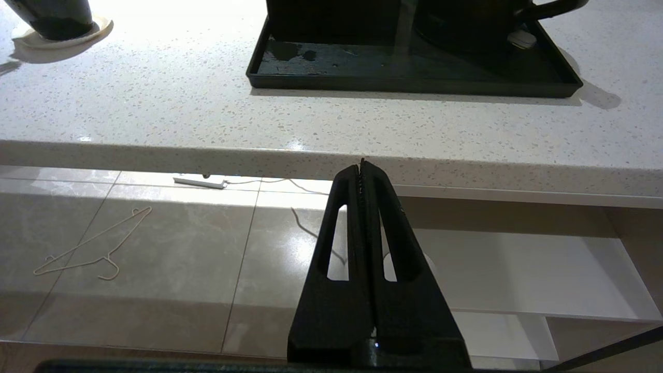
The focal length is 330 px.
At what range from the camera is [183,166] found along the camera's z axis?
30.1 cm

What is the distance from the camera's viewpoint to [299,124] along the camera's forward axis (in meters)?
0.29

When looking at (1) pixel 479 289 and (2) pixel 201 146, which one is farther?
(1) pixel 479 289

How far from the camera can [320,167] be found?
294 mm

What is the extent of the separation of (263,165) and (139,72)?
0.578ft

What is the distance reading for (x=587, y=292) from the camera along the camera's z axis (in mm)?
668

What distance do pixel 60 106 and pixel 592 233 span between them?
93.1 cm

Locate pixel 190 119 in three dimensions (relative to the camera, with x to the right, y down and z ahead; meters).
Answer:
(-0.129, -0.060, 0.297)

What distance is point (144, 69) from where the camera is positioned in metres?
0.34

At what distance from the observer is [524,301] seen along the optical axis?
66.1 cm

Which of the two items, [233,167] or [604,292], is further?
[604,292]

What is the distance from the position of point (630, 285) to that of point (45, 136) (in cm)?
96.9

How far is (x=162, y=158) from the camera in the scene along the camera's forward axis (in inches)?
11.41

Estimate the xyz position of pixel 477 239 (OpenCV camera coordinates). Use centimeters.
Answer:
(30.9, 11.4, 71.4)

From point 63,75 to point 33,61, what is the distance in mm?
54

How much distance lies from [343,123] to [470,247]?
0.53 meters

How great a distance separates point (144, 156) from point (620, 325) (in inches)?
35.26

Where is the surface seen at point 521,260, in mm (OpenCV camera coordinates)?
(398, 157, 702)

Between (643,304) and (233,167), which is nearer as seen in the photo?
(233,167)

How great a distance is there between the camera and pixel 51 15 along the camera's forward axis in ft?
1.30

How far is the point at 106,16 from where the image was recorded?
41.5cm
